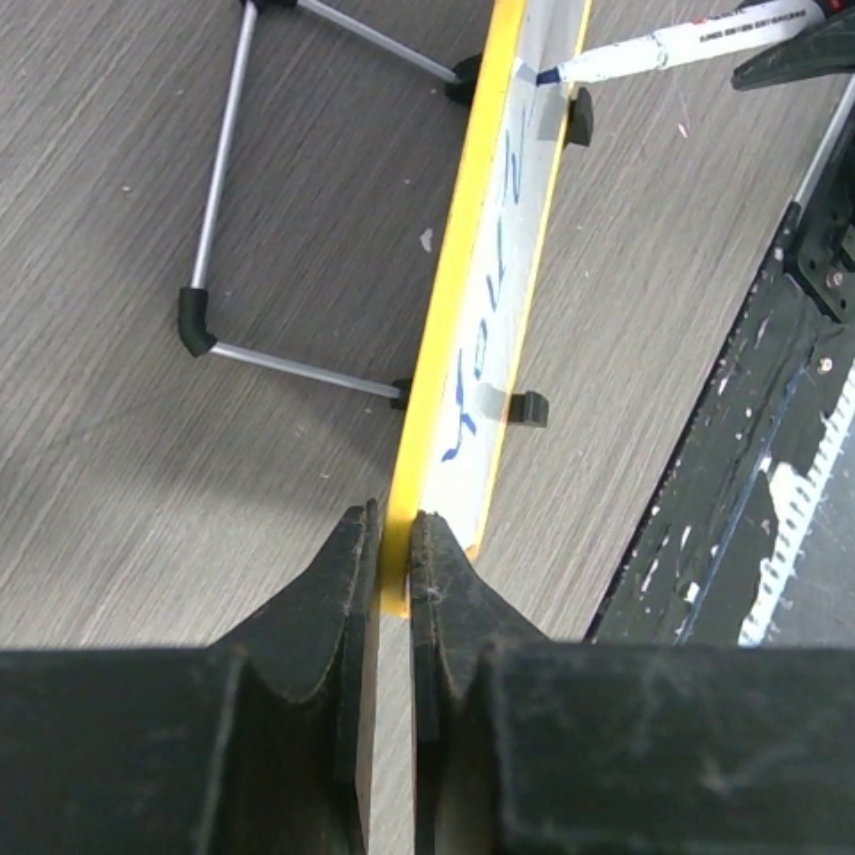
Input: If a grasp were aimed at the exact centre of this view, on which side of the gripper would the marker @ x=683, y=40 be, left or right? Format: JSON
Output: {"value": "right"}
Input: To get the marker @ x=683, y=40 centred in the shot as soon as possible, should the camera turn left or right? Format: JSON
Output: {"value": "right"}
